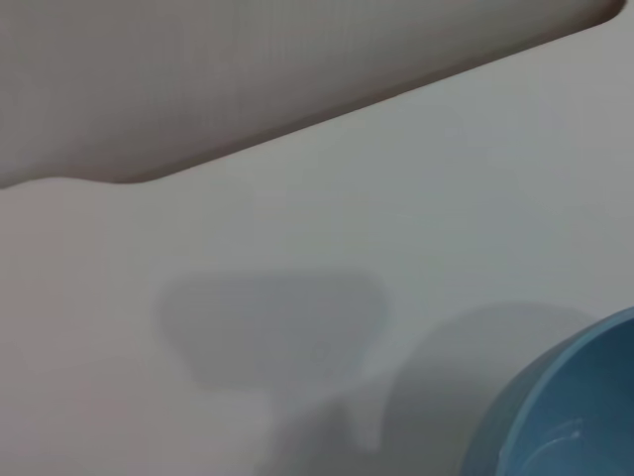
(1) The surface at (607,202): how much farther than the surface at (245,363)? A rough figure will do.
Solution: by 5 centimeters
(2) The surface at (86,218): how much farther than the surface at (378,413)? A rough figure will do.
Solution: by 4 centimeters
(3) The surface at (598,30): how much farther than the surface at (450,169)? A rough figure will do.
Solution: by 6 centimeters
